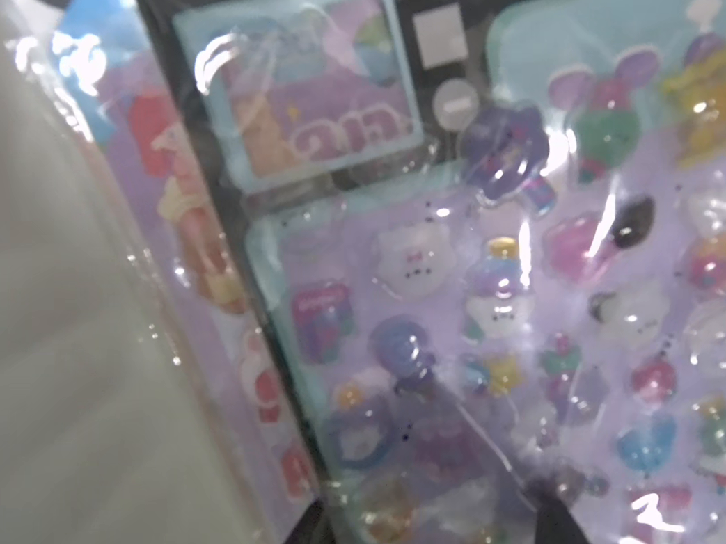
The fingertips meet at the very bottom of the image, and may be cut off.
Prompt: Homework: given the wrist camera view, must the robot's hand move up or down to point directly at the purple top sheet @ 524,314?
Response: up

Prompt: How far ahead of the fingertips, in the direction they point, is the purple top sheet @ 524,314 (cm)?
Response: 0.8cm

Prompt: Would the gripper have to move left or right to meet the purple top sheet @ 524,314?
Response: right

